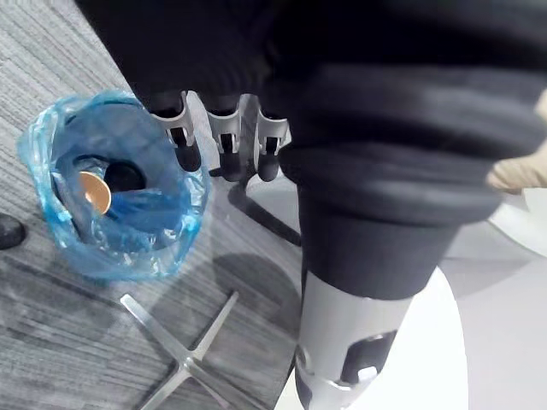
Q: Give me the range from the camera to pixel (18,331). Give it in inches. Tell me briefly.
A: Depth: 18.5 in.
Q: What's the distance between pixel (326,152) and pixel (507,131) (inches)? Tell me briefly.
A: I get 1.5 in.
Q: Where along the depth axis is pixel (129,328), counting from the camera (inches)? Tell me briefly.
A: About 23.3 in from the camera.
Q: Please report the distance between the lens and pixel (342,220). Give it in inches. Tell me briefly.
A: I'd say 2.5 in.
Q: How much distance lies between pixel (129,328) and pixel (401,90), point to point (inches)? Tell me briefly.
A: About 28.1 in, straight-line.
Q: i need the depth for pixel (401,90)
Give it in inches. Tell me briefly.
A: Its depth is about 2.2 in.
